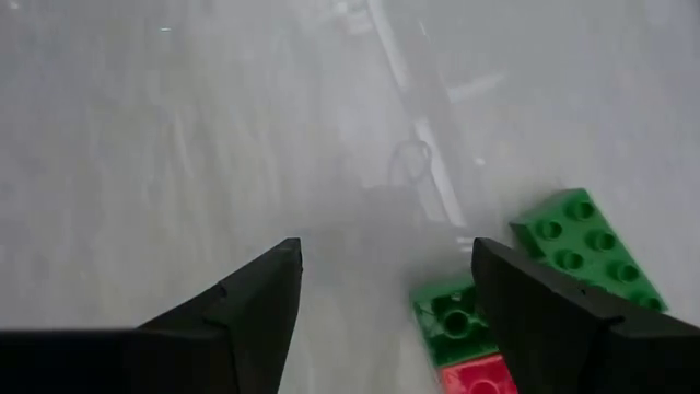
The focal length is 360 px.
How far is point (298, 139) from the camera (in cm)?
19.4
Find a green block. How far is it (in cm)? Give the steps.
Location: (457, 337)
Edge pixels: (439, 284), (466, 360)
Size in the image = √((466 - 439)² + (360 - 284)²) = 81 px
Physical size ≈ 3.5 cm
Distance = focal length × physical size / size in the image = 360 × 3.5 / 81 = 15.6 cm
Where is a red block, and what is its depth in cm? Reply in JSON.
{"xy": [479, 377], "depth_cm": 15.7}
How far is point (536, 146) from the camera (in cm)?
18.2
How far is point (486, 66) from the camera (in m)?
0.19
